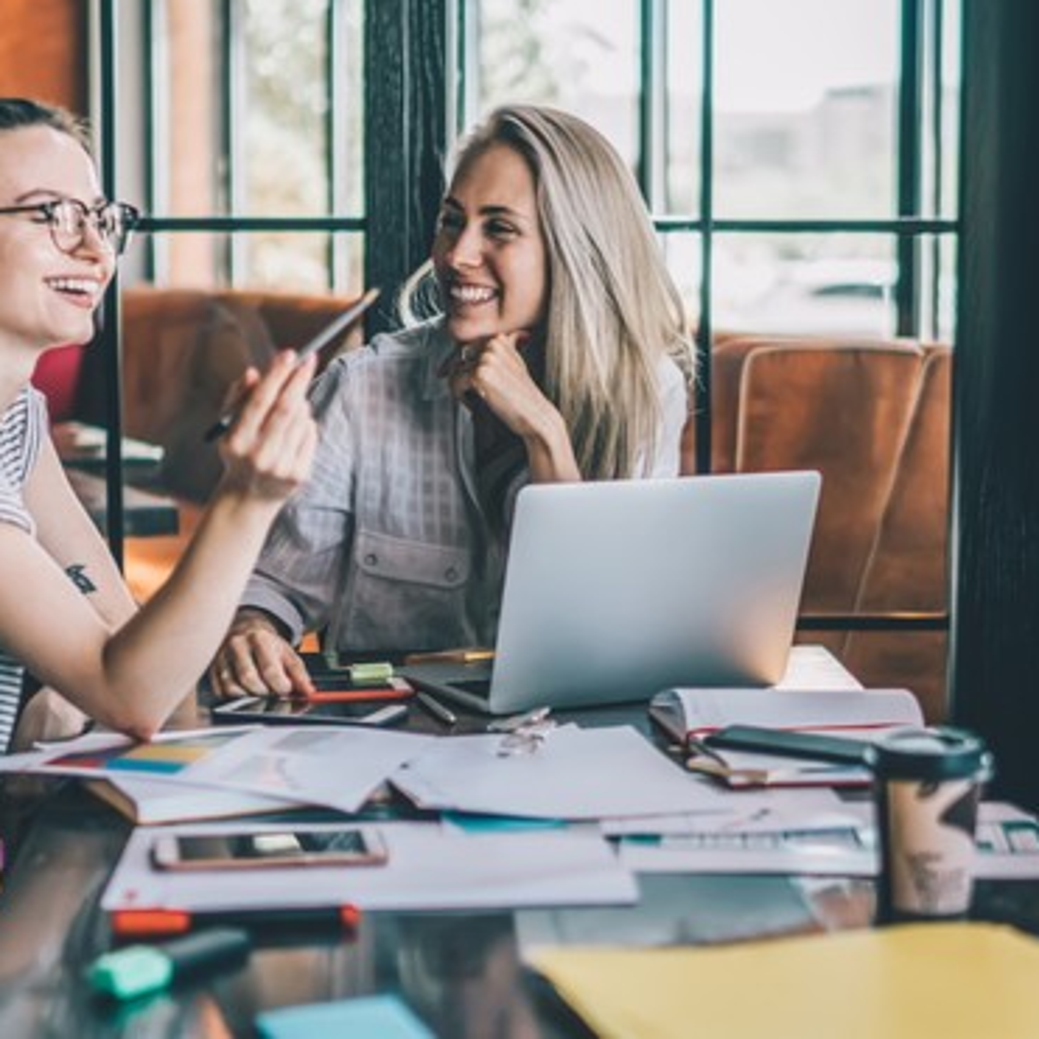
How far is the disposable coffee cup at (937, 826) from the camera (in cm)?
125.8
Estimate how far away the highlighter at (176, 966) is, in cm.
115.6
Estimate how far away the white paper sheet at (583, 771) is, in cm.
155.2
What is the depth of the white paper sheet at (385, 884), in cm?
131.3
